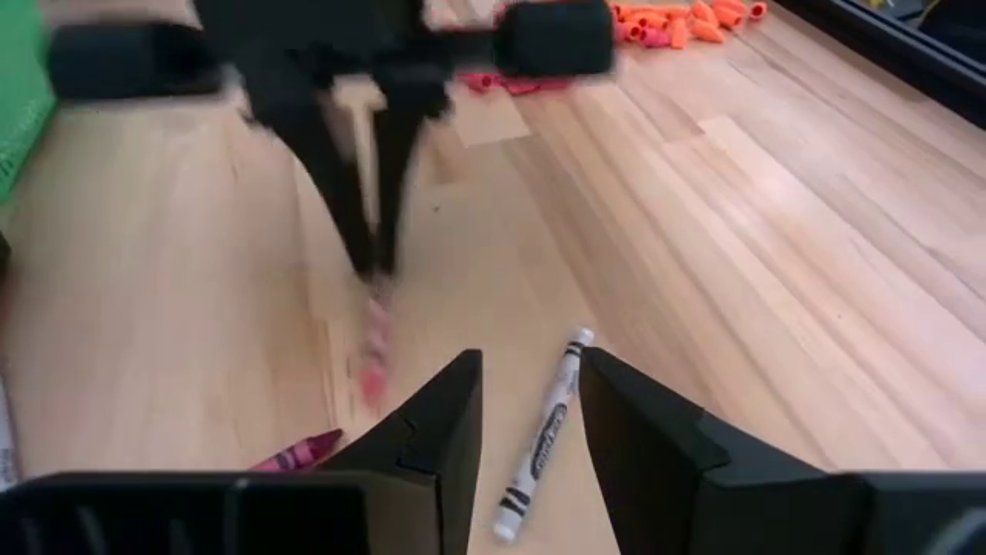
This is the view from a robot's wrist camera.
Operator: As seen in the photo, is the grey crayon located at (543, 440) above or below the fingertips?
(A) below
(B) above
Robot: (A)
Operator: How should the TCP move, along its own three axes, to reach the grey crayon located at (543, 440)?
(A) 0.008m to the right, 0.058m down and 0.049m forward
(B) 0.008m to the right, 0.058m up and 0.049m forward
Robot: (A)
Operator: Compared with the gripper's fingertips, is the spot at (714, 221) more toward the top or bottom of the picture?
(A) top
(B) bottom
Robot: (A)
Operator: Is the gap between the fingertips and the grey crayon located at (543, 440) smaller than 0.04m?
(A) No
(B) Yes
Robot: (A)
